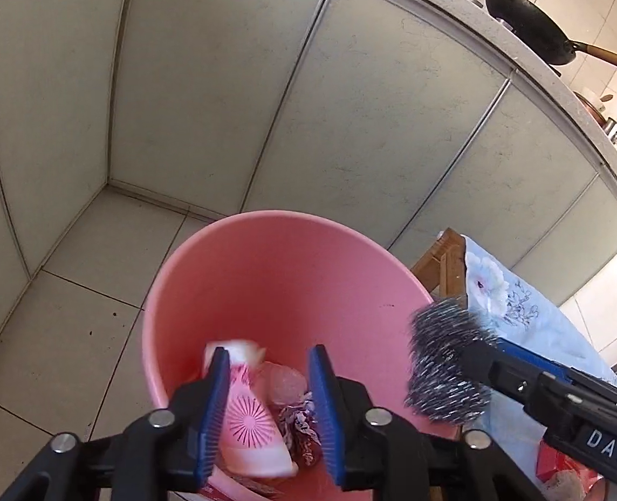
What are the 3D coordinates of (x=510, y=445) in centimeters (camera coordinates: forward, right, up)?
(21.5, 18.4, -16.4)

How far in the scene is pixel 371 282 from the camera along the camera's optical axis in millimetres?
289

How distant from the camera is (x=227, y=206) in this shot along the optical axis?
82.1 cm

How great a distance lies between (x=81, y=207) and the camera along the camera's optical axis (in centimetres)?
66.4

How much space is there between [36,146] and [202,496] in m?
0.590

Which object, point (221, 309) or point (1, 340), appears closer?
point (221, 309)

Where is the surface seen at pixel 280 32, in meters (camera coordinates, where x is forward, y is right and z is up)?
(0.526, -0.040, 0.411)

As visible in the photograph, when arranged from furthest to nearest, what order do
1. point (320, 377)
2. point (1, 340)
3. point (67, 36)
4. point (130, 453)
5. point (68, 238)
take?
point (68, 238)
point (1, 340)
point (67, 36)
point (320, 377)
point (130, 453)

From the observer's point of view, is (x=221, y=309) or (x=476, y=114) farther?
(x=476, y=114)

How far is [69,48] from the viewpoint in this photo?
373mm

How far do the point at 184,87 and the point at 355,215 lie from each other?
50.0 cm

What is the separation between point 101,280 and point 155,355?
0.615 metres

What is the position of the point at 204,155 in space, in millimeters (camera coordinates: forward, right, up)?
(721, -236, 223)

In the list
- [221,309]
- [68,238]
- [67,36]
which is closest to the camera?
[221,309]

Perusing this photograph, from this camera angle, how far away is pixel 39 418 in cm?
39.4

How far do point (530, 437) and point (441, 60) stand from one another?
2.048 feet

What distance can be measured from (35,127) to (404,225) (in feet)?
2.717

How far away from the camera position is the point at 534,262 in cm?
86.1

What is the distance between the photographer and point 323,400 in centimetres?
9.1

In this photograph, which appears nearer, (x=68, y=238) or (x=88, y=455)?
(x=88, y=455)

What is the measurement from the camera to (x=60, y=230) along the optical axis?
1.955 feet

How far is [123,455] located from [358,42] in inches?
26.05

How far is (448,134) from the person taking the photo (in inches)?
25.29
